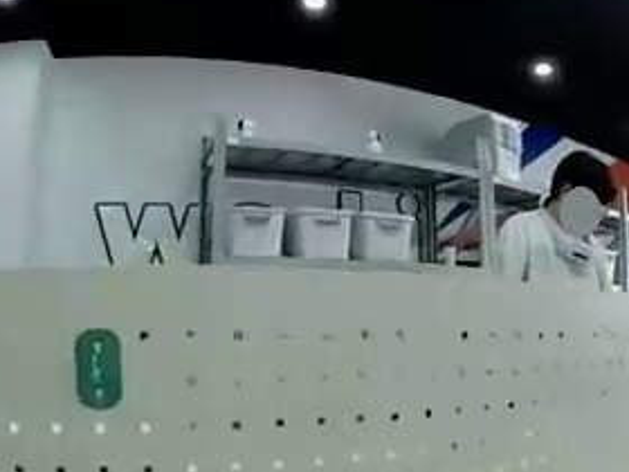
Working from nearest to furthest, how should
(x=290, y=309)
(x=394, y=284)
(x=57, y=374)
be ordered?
1. (x=57, y=374)
2. (x=290, y=309)
3. (x=394, y=284)

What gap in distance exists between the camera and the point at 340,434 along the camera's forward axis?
0.271 m

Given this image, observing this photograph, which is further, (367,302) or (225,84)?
(225,84)

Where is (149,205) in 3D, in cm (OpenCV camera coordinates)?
(-92.5, -19.4, 259.1)

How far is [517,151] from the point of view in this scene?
2.944 meters

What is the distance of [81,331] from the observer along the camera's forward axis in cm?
22.8

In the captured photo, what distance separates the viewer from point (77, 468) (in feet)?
0.712

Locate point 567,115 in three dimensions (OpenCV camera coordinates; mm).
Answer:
(2333, -1210, 3871)

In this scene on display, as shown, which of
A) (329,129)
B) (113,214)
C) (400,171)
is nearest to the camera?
(113,214)

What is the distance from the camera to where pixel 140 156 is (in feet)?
8.579

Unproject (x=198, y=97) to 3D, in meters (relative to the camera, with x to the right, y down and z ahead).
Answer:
(-0.675, -0.871, 2.788)

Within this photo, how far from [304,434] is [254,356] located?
0.057 m

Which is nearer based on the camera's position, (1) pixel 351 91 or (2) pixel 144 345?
(2) pixel 144 345

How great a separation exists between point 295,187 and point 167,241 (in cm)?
82.6

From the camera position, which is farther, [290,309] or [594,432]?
[594,432]

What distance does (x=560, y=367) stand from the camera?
1.115ft

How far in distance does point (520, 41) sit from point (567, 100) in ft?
3.145

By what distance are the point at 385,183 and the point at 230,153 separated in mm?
1121

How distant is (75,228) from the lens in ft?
7.984

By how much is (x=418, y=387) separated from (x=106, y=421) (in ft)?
0.637

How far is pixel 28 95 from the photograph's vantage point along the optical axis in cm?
219.5

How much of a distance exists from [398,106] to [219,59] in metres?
1.256

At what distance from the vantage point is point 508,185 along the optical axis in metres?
2.755
